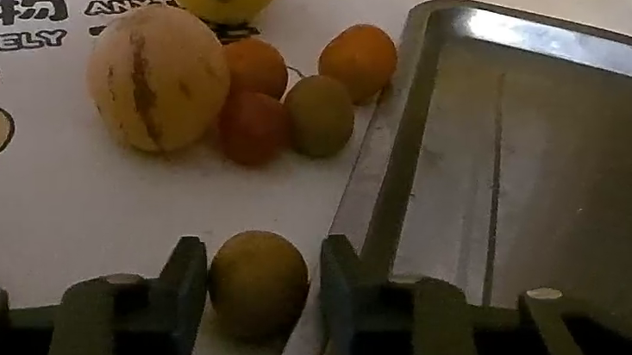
Tell me the move, in the camera's own directions (left/right, up/down, forward/back), that brings the yellow-brown fruit at x=158, y=66 to where the metal tray at x=603, y=167 is. I need it in inches. A rough figure will do.
Answer:
right: 7 inches, down: 2 inches and forward: 2 inches
Is the yellow-brown fruit at x=158, y=66 too wide to go between the gripper's fingers at their full opening of 4 inches? (yes/no)
Answer:
no
